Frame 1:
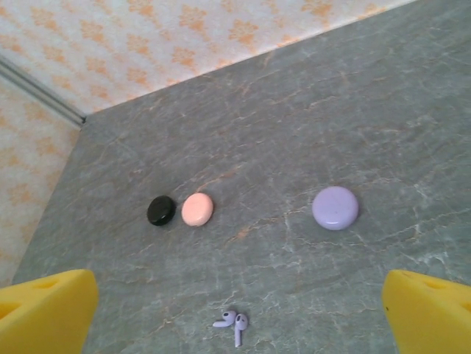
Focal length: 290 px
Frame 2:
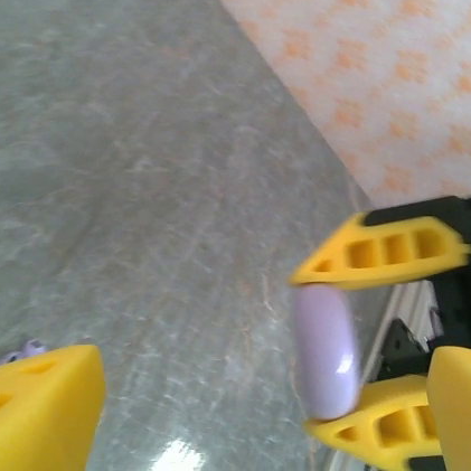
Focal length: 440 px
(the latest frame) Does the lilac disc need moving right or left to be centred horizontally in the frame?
left

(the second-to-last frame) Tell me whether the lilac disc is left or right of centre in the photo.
right

